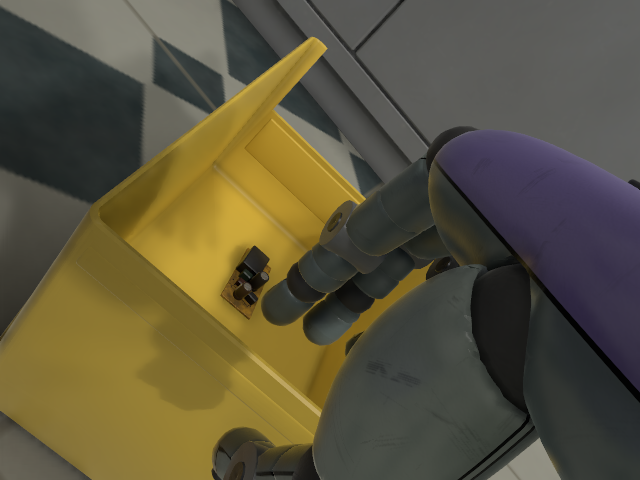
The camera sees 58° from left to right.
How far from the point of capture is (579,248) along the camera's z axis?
0.246 ft

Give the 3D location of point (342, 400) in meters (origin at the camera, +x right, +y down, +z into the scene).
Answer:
(0.004, 0.026, 0.093)

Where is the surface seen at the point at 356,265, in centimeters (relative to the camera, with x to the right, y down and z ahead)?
(1.0, 0.7, 16.4)

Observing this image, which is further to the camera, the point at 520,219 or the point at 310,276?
the point at 310,276

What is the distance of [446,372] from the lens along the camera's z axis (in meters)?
0.081

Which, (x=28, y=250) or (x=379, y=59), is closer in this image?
(x=28, y=250)

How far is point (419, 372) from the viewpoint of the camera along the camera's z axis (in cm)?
8.3

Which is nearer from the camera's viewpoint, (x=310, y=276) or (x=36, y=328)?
(x=310, y=276)

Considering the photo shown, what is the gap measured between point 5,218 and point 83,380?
12.5 centimetres

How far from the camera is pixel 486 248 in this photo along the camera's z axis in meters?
0.092

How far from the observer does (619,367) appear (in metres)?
0.061

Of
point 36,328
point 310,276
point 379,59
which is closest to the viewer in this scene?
point 310,276

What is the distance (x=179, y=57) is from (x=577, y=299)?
1.504 feet

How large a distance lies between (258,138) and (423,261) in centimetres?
23.9

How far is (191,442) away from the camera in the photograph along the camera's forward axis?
0.205 meters

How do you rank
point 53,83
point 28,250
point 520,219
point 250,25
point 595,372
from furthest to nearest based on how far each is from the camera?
1. point 250,25
2. point 53,83
3. point 28,250
4. point 520,219
5. point 595,372

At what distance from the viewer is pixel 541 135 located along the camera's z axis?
0.507 m

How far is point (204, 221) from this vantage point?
37.6 cm

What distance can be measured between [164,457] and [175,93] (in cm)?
30.3

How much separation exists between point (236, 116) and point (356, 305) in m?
0.151

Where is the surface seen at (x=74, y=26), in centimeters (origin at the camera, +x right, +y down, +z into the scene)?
(-17.4, -15.1, 40.7)

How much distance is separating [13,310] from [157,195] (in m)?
0.085

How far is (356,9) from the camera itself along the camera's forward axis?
1.773 ft
